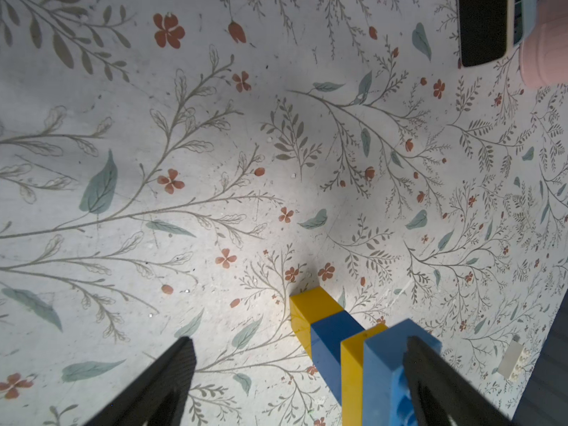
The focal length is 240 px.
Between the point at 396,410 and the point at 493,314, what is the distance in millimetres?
406

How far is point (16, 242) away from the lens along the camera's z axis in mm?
134

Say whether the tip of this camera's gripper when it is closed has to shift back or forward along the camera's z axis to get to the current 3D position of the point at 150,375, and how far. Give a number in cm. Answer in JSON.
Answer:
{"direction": "back", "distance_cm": 2.0}

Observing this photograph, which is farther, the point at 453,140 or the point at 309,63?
the point at 453,140

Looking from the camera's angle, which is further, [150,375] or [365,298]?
[365,298]

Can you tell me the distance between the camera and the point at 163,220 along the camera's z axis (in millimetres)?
158

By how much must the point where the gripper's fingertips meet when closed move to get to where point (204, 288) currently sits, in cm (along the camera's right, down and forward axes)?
(-6.3, 0.1, 8.2)

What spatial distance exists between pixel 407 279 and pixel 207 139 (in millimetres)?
249

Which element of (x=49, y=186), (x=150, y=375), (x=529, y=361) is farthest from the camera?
(x=529, y=361)

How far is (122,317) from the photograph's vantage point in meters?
0.161

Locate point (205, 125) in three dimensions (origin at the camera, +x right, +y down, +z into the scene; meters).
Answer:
(-0.050, -0.053, 0.157)

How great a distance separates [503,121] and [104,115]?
0.400 metres

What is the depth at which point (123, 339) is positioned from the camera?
0.536ft

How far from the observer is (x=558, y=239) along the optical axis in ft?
1.373

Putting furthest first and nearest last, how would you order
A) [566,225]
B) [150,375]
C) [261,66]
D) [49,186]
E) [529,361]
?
1. [529,361]
2. [566,225]
3. [261,66]
4. [49,186]
5. [150,375]

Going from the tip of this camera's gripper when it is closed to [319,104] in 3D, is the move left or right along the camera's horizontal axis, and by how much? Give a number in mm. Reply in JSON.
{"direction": "right", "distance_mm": 22}

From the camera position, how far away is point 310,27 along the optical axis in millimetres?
169

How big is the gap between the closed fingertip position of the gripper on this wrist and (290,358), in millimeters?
149

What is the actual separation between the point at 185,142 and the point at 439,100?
24.0 cm

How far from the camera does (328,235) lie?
0.695 feet

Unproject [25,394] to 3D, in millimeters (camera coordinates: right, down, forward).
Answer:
(-152, 100, 149)

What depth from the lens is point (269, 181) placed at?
180 mm

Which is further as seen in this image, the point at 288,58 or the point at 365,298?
the point at 365,298

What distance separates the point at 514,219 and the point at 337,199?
0.330m

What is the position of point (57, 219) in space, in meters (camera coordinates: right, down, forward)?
(-0.124, 0.004, 0.138)

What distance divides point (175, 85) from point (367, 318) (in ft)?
0.854

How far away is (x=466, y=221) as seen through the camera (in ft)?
0.954
